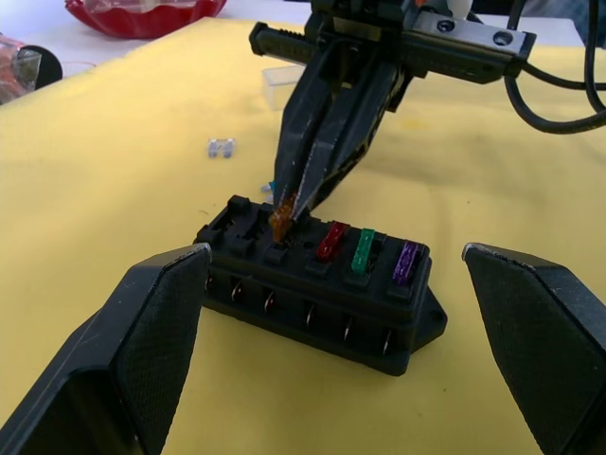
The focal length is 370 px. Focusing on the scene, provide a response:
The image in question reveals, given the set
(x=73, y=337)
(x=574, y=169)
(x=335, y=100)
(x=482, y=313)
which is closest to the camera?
(x=73, y=337)

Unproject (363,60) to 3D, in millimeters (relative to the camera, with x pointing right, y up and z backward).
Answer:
(23, 69, -155)

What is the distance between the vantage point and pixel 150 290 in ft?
0.226

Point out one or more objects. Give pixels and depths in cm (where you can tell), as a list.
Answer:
- loose grey fuse (222,147): 25.4 cm
- clear cover (283,78)
- tan fuse (281,222): 14.2 cm

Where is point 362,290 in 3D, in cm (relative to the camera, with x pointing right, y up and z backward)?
(1.9, -2.1, -12.7)

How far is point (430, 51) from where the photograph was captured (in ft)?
0.471

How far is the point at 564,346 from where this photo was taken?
0.209ft

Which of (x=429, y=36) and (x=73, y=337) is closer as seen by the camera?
(x=73, y=337)

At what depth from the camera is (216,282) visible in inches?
5.85

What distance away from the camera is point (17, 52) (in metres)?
0.354

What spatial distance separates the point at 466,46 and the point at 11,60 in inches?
16.26

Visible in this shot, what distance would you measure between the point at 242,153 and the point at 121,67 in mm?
243

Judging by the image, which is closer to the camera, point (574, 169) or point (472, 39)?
point (472, 39)

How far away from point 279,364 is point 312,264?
0.131 feet

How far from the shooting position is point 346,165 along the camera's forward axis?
0.146m

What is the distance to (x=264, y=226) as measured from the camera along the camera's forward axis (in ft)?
0.497

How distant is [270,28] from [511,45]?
0.106m

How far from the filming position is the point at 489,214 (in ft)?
0.664
